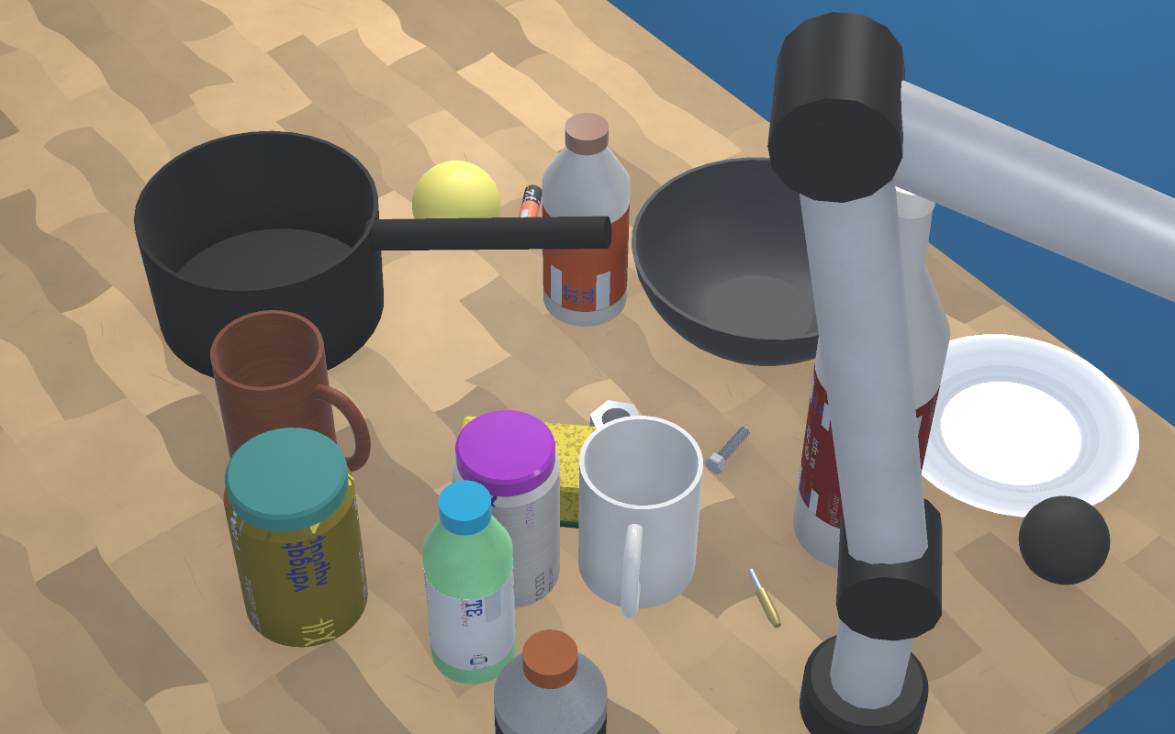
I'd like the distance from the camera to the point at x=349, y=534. 110.3cm
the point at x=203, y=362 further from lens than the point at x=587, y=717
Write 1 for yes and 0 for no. 1
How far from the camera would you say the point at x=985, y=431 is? 127.9cm
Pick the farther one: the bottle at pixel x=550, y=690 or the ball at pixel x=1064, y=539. the ball
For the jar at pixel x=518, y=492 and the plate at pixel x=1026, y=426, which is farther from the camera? the plate
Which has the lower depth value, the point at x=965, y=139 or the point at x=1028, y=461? the point at x=965, y=139
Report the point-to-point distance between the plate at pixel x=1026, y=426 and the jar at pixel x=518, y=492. 39.6cm
